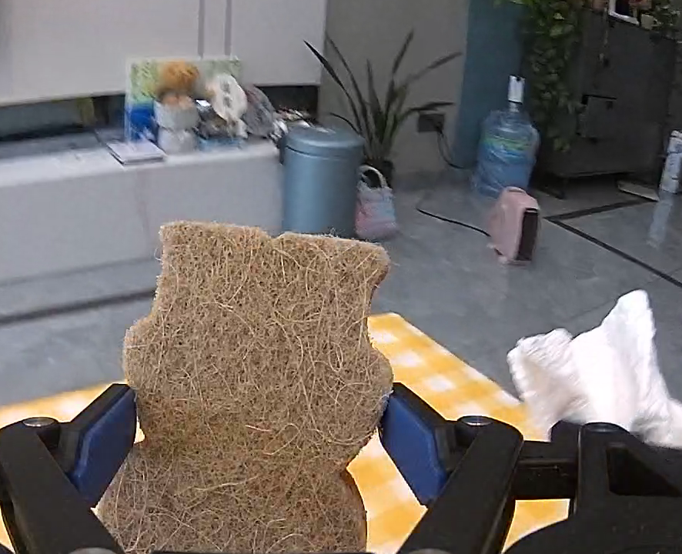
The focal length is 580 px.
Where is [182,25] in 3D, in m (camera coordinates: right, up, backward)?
(-0.509, 0.842, -1.742)

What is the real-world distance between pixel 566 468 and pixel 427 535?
0.039 meters

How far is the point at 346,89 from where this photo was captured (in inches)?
82.71

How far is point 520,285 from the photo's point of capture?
1.885 metres

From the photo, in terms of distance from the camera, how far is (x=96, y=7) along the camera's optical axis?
155.4 cm

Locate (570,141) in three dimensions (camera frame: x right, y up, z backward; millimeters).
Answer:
(1169, 663, -2698)

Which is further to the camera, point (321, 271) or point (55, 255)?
point (55, 255)

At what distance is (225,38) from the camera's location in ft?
6.068

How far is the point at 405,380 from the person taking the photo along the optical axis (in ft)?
2.120

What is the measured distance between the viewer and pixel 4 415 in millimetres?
496

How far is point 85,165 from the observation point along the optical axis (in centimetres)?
159.7

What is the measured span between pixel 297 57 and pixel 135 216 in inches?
34.25

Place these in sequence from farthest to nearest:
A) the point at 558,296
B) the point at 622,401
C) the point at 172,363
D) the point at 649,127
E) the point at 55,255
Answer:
1. the point at 649,127
2. the point at 558,296
3. the point at 55,255
4. the point at 622,401
5. the point at 172,363

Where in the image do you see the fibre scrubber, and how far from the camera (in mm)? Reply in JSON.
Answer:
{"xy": [260, 362], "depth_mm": 143}

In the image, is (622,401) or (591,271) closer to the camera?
(622,401)

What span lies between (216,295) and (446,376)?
1.807 feet

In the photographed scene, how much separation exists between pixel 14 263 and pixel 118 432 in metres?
1.651

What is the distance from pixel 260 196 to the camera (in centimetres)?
189.2
